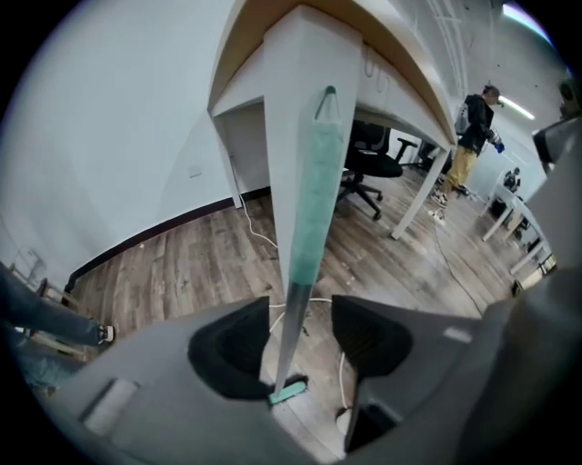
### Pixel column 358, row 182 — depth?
104.7 cm

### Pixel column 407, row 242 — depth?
88.9 cm

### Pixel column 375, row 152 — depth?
93.1 cm

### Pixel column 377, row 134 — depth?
89.4 cm

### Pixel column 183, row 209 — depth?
83.2 cm

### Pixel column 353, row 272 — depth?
72.2 cm

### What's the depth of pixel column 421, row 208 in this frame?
124.4 cm

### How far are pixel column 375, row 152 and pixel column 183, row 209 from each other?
154.3 cm

